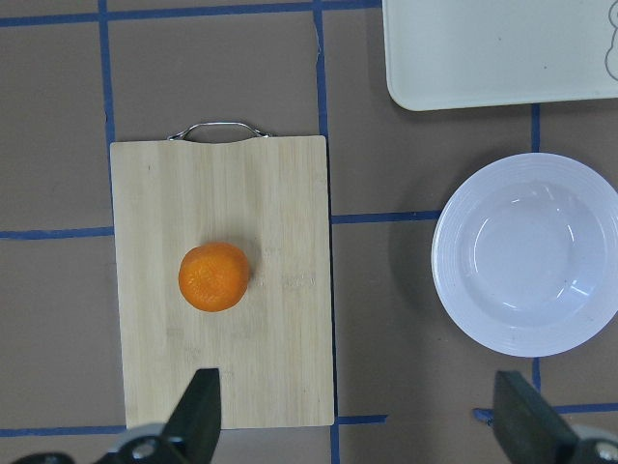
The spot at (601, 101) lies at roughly 511 millimeters from the camera.
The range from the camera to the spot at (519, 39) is 503 millimeters.
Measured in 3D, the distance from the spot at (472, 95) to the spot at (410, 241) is 179 millimeters.
